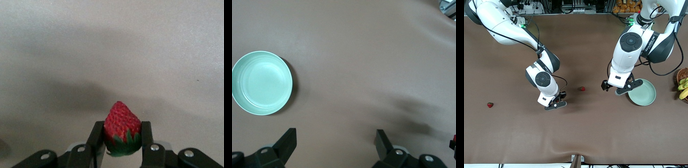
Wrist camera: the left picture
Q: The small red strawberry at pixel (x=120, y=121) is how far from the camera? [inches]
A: 5.6 inches.
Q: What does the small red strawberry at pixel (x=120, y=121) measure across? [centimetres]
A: 2.7 centimetres.
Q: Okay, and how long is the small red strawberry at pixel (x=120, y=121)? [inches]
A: 1.6 inches.
